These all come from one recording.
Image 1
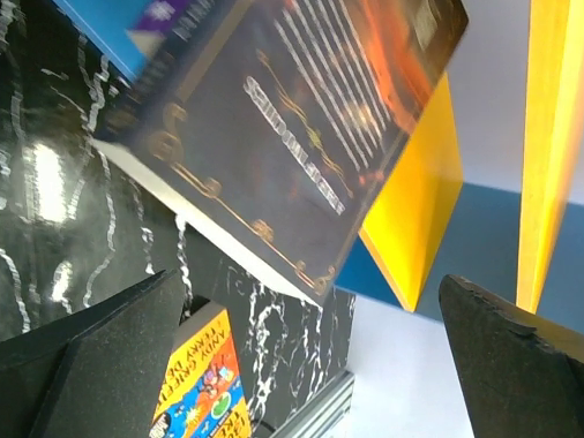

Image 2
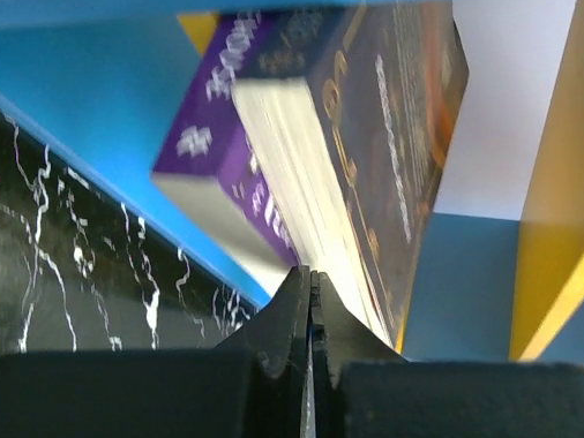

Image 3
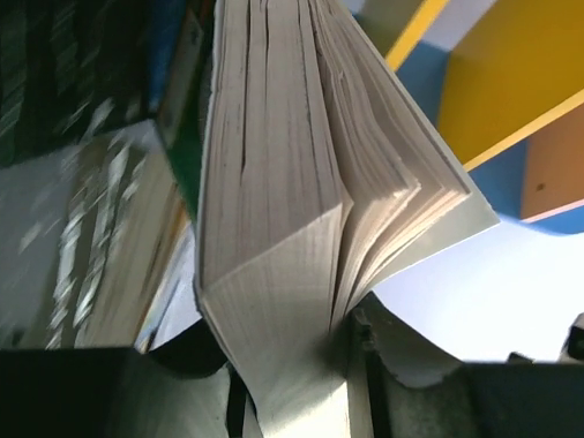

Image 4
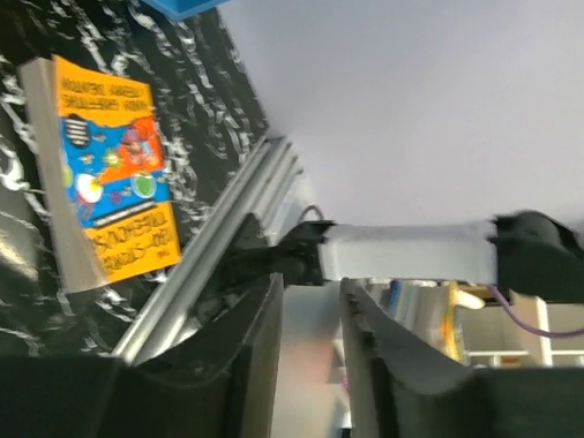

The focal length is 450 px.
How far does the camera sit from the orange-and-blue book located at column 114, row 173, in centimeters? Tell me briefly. About 43.9 cm.
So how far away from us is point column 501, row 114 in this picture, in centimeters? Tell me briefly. Approximately 70.5 cm.
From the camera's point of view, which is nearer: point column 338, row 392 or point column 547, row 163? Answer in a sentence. Point column 547, row 163 is nearer the lens.
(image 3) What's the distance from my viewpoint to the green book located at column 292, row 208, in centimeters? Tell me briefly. 8.7 cm or so.
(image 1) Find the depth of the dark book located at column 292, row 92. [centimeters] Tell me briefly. 17.8 cm.
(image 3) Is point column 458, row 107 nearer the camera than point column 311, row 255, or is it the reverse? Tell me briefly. Point column 311, row 255, by the look of it.
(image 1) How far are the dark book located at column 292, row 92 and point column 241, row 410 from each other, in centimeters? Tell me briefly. About 43.3 cm, straight-line.
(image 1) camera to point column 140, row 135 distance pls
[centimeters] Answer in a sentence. That's 13.2 cm.
